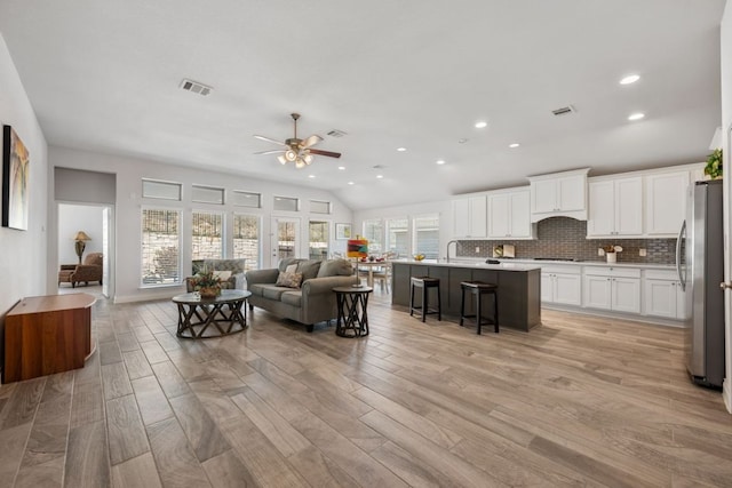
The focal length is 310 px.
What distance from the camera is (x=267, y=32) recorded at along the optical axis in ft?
8.34

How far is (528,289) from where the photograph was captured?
433 centimetres

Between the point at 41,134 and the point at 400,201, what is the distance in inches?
296

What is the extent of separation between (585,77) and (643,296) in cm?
365

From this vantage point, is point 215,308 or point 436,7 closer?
point 436,7

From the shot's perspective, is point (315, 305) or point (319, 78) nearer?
point (319, 78)

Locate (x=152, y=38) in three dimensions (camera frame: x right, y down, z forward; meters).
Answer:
(-1.78, -1.72, 2.63)

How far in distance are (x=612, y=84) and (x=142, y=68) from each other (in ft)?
15.6

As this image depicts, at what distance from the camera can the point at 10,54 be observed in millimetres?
2879

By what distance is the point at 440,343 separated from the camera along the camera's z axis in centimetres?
378

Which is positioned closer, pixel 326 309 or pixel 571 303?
pixel 326 309

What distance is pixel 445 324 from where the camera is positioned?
470cm

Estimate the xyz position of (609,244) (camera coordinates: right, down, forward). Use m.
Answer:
(4.33, 0.00, 5.59)

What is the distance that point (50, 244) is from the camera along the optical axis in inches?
227

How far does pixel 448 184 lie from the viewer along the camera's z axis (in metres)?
7.52

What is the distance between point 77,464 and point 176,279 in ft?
19.7

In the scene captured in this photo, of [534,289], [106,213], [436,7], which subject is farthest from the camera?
[106,213]

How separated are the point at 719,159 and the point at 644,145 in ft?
7.99

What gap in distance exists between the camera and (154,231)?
6773mm

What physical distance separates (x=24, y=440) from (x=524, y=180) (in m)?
7.46

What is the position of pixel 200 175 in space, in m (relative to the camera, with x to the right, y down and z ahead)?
(-3.85, -1.60, 7.32)

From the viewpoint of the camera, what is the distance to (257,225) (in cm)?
833

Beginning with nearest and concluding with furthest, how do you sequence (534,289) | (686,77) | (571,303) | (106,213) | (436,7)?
1. (436,7)
2. (686,77)
3. (534,289)
4. (571,303)
5. (106,213)
